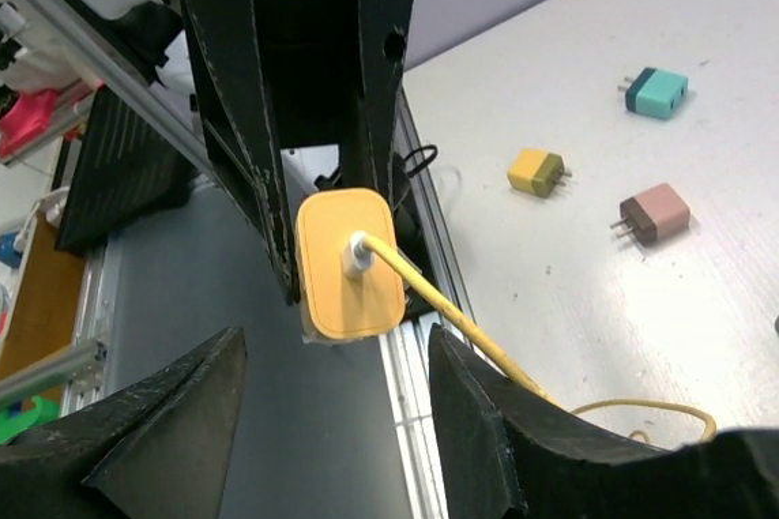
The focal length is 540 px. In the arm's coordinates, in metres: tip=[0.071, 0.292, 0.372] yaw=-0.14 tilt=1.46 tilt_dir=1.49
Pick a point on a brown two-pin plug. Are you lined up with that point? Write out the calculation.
Brown two-pin plug: at (654, 214)
Spot straight below the gripper: (334, 337)
Offset right in the image ~ 0.130 m
Offset up in the image ~ 0.237 m
Image right, in the arm's axes = (cos(yaw), sin(yaw)) = (cos(-0.14), sin(-0.14)) = (0.990, -0.140)
Image up, in the arm's axes = (-sin(yaw), cos(yaw)) = (0.140, 0.990)
Move = offset right * image right + offset up * image up = 0.130 * (0.990, -0.140) + 0.237 * (0.140, 0.990) = (0.162, 0.216) m
Target = tip + move = (0.071, 0.292) + (0.162, 0.216) = (0.233, 0.508) m
Distance to move = sqrt(0.162**2 + 0.216**2) = 0.270 m
Lined up (within 0.02 m)? 0.270 >= 0.02, so no
